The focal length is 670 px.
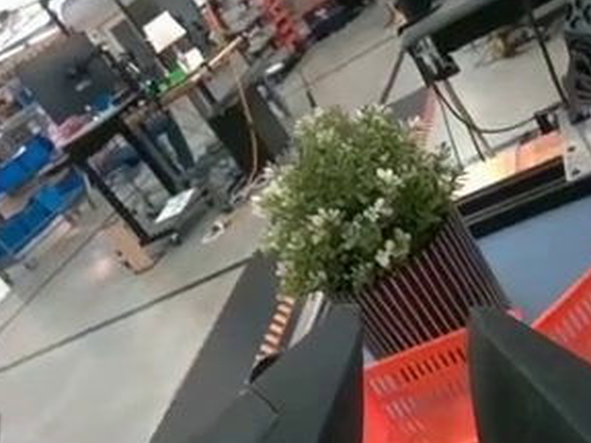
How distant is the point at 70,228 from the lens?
492.3 cm

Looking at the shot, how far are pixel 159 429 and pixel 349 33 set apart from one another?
3328 mm

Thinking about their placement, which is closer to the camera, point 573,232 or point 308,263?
point 308,263

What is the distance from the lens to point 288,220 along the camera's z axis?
0.51m

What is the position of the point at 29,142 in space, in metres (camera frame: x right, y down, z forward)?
(-1.788, -0.538, 4.676)

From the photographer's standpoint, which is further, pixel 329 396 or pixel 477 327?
pixel 477 327

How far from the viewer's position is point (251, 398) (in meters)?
0.07

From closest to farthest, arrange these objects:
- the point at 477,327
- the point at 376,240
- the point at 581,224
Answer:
the point at 477,327 < the point at 376,240 < the point at 581,224

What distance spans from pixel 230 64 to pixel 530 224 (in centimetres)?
330.8

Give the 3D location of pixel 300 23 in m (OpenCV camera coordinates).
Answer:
(0.046, -1.383, 4.643)

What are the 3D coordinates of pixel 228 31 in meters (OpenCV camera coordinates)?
(-0.416, -1.218, 4.304)

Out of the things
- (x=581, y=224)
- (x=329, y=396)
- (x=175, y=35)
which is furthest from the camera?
(x=175, y=35)

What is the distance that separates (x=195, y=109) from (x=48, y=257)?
1.86 metres

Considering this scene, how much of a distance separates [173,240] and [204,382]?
6.015 ft

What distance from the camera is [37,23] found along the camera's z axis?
4470 millimetres

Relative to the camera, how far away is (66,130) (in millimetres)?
3876

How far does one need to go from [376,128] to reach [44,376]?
11.235 ft

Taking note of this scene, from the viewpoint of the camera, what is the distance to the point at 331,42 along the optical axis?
4.93m

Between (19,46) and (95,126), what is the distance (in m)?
1.11

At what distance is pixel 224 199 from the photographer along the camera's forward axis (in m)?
4.10

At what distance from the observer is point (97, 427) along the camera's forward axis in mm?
2716

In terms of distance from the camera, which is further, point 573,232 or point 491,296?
point 573,232

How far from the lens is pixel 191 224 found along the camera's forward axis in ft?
14.06
